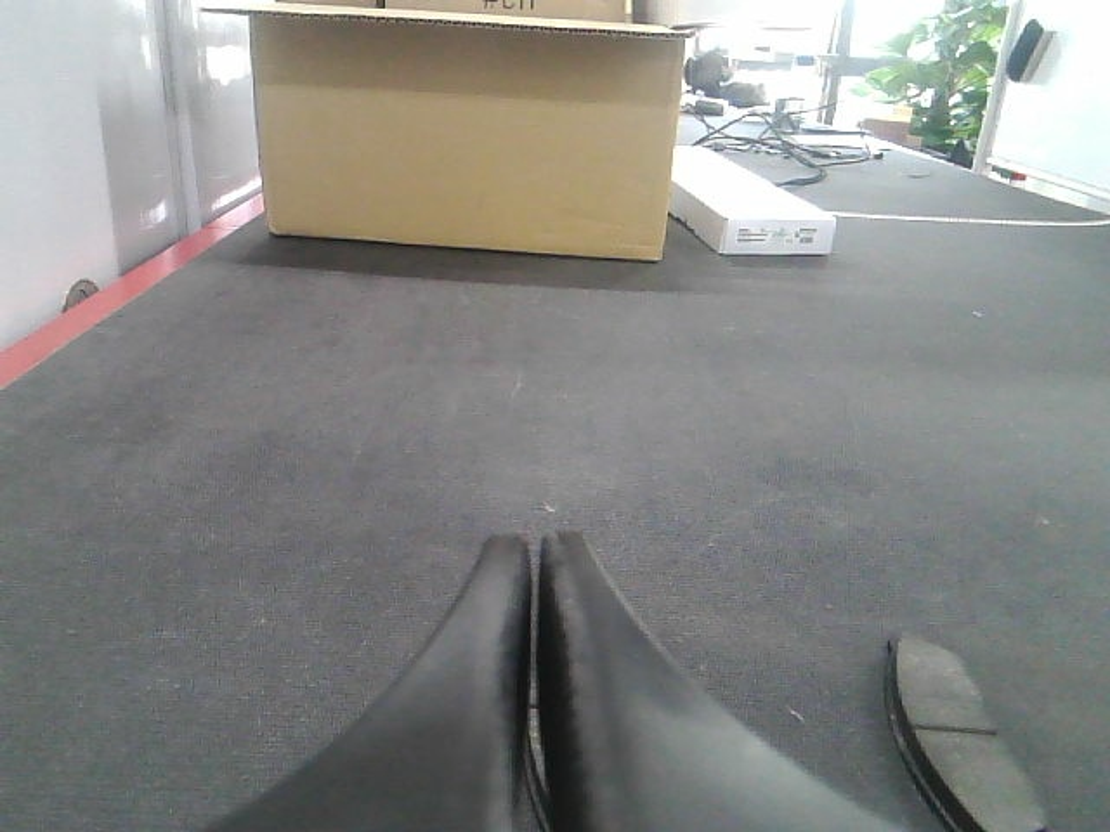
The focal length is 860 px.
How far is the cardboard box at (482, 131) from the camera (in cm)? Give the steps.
Physical size ≈ 44.7 cm
Endpoints: (257, 117), (672, 144)
Apparent size = sqrt((672 - 257)^2 + (144 - 117)^2) = 416 px
Depth = focal length * physical size / apparent size = 860 * 44.7 / 416 = 92.4 cm
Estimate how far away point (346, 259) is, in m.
0.929
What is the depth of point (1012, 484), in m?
0.525
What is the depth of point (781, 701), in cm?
34.8
